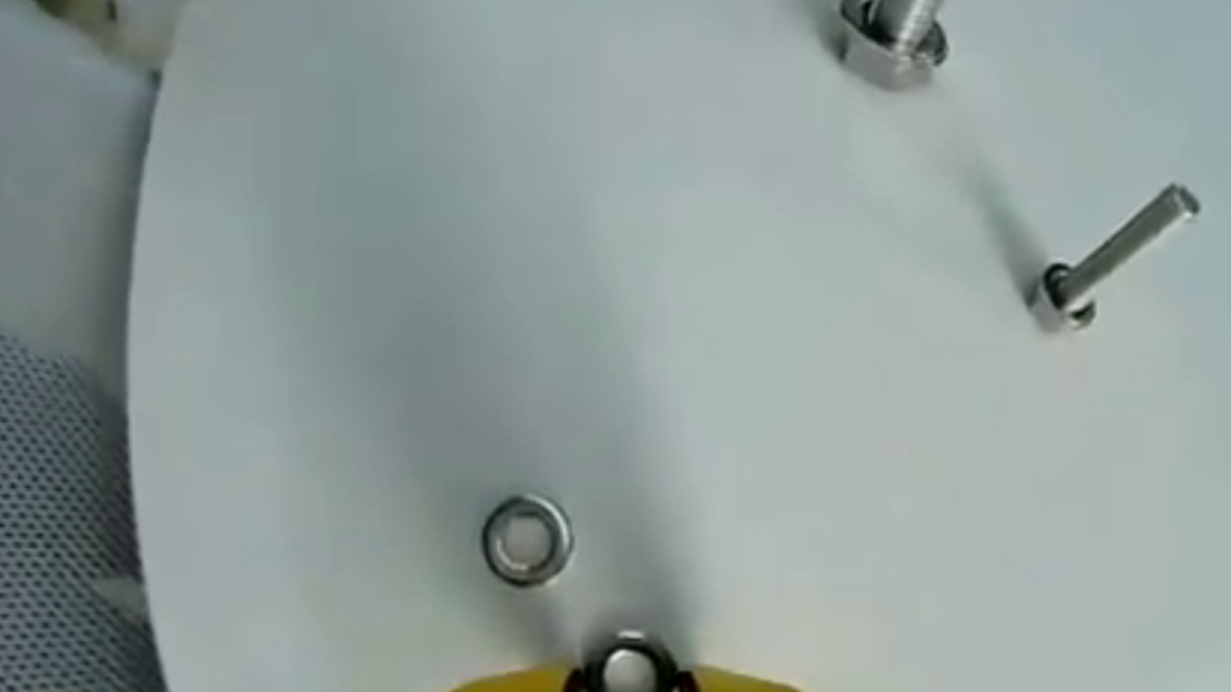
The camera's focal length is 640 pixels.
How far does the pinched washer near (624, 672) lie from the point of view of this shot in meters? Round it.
0.12 m.
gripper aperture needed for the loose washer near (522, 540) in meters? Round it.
0.02 m.
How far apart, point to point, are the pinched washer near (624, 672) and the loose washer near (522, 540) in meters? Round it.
0.03 m.
